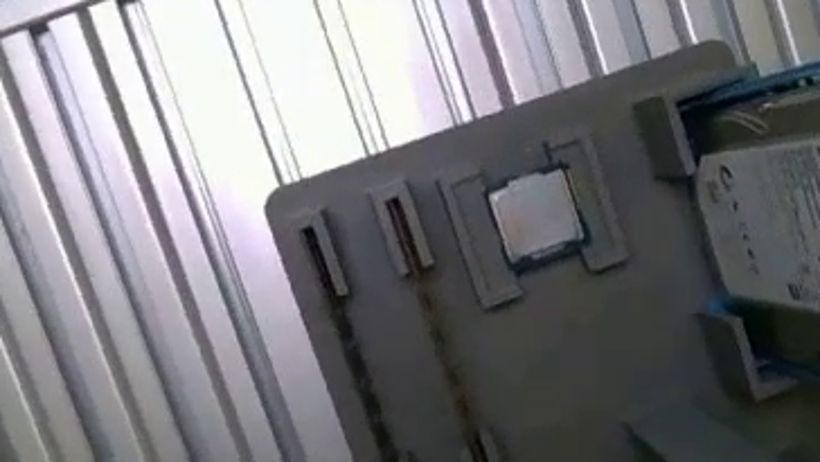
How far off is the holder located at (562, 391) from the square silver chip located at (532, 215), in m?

0.08m

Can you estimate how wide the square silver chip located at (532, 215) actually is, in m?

0.03m

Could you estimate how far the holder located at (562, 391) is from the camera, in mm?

379mm

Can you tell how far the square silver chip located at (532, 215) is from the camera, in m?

0.36m

